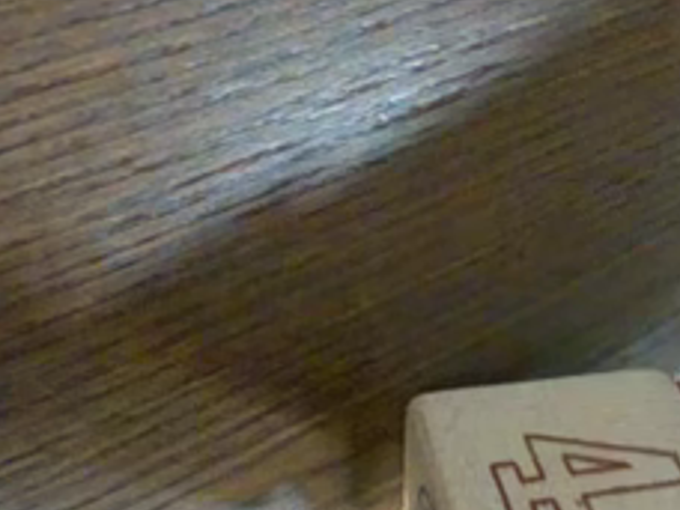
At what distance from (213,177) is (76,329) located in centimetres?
1.7

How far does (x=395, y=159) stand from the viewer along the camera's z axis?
8.7cm

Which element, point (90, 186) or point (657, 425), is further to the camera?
point (657, 425)

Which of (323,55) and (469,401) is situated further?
(469,401)

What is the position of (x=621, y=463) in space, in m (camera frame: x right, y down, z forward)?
(0.027, 0.020, 0.092)

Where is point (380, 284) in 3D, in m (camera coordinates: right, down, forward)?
(0.004, 0.003, 0.093)

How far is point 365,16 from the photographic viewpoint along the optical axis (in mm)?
79

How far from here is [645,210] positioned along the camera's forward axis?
0.11m

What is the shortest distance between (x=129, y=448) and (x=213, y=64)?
3.6cm

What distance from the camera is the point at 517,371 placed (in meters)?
0.11

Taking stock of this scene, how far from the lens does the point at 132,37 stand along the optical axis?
7.1 centimetres

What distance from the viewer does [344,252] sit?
8.9cm

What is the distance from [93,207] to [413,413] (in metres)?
0.04

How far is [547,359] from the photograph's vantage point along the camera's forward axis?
0.11 m

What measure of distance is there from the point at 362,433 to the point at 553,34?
0.04m

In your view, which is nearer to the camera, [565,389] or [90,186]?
[90,186]

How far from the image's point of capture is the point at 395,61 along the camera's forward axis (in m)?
0.08

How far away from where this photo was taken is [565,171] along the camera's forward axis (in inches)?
3.84

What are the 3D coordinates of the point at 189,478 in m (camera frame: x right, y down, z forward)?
(-0.014, 0.021, 0.093)

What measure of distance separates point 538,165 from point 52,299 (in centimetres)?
4.8

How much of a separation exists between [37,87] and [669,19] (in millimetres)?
61
